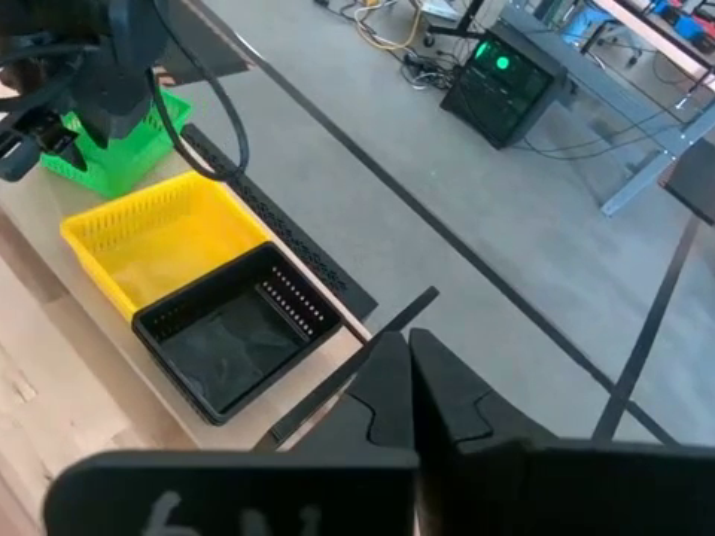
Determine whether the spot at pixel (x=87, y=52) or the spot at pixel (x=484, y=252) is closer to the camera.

The spot at pixel (x=87, y=52).

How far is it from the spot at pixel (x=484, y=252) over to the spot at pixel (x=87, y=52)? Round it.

Approximately 6 feet.

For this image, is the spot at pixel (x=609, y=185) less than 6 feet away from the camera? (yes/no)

No.

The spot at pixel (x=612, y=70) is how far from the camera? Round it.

Approximately 9 feet.

